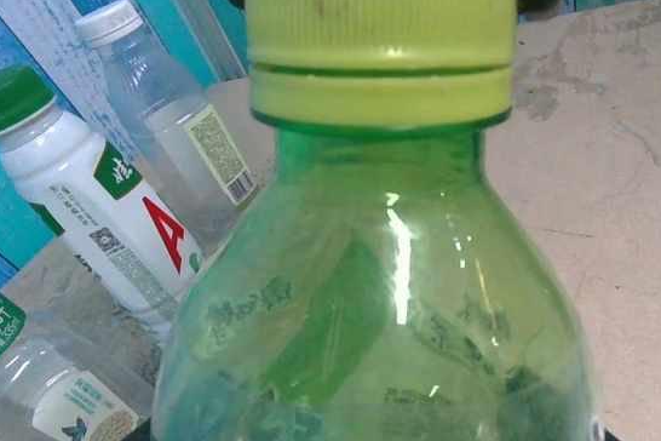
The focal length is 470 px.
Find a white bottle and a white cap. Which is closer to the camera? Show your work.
White bottle: pixel (87, 193), depth ≈ 24.9 cm
White cap: pixel (101, 28), depth ≈ 30.7 cm
Comparison: 24.9 < 30.7
Closer to the camera: white bottle
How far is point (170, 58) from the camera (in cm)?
34.5
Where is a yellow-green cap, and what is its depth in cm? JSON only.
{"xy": [375, 32], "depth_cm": 4.6}
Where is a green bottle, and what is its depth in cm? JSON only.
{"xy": [378, 359], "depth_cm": 5.2}
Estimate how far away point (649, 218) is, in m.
0.293
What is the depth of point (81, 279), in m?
0.464
